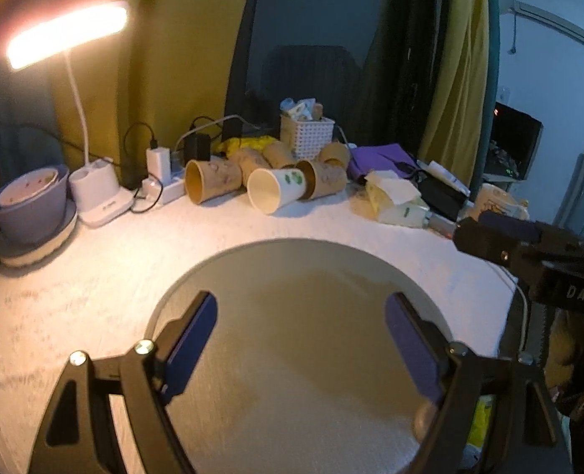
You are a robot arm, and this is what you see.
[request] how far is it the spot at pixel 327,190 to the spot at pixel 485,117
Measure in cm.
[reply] 101.7 cm
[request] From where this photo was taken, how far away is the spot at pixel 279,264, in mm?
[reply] 310 mm or so.
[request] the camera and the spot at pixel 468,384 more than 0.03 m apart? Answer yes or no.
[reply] yes
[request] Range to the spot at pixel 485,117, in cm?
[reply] Estimated at 83.0 cm.
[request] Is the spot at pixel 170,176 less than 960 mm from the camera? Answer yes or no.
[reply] yes
